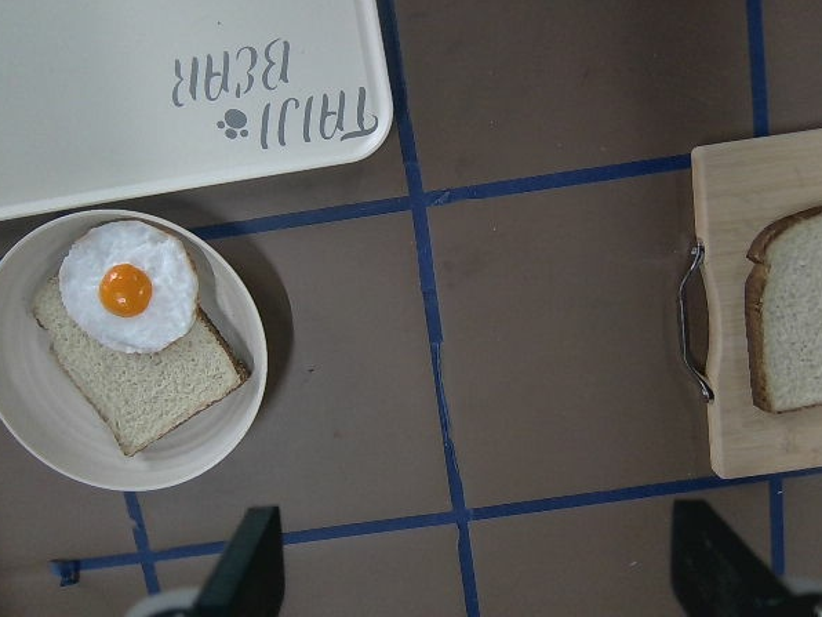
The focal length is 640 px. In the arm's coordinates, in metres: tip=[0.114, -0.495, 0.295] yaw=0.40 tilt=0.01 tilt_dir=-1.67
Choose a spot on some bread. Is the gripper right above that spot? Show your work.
Bread: pixel (803, 291)
Spot straight below the gripper: (445, 315)
Error right in the picture ≈ 0.238 m
Error up in the picture ≈ 0.014 m
Picture right, in the arm's axes = (cos(yaw), sin(yaw)) = (cos(0.40), sin(0.40)) = (0.921, 0.389)
Picture up, in the arm's axes = (-sin(yaw), cos(yaw)) = (-0.389, 0.921)
Move = error right * picture right + error up * picture up = 0.238 * (0.921, 0.389) + 0.014 * (-0.389, 0.921) = (0.214, 0.105) m
New position = tip + move = (0.114, -0.495) + (0.214, 0.105) = (0.328, -0.390) m
Distance to move = sqrt(0.214^2 + 0.105^2) = 0.238 m
Lined up (within 0.02 m)? 0.238 >= 0.02, so no
